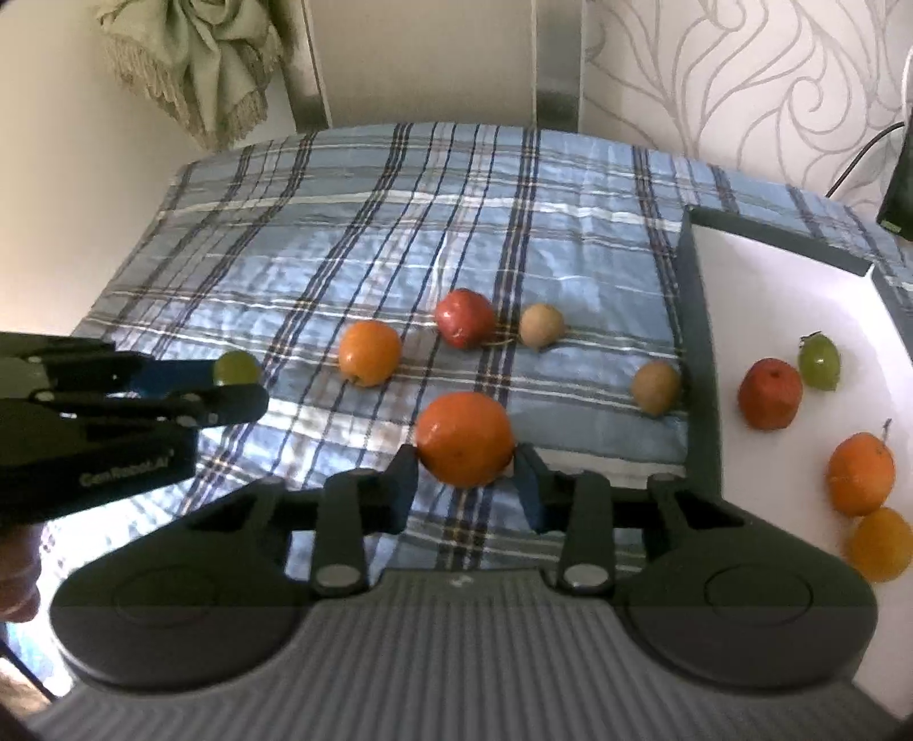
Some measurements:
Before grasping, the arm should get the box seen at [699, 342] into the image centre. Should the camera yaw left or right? right
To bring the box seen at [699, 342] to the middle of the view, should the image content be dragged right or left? left
